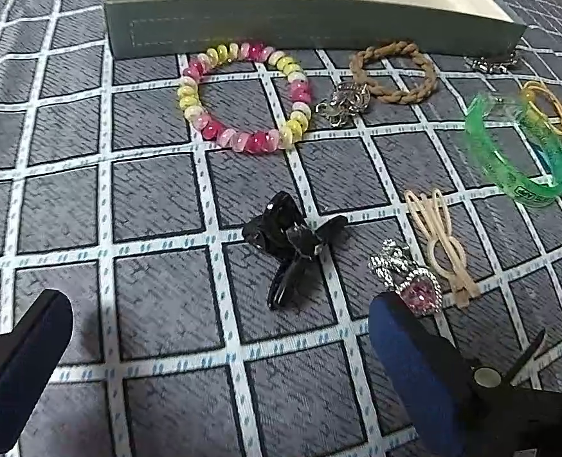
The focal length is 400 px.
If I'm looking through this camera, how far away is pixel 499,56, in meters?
roughly 0.248 m

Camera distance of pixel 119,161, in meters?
roughly 0.150 m

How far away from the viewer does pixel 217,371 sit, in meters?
roughly 0.120 m

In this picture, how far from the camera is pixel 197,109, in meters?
roughly 0.161 m

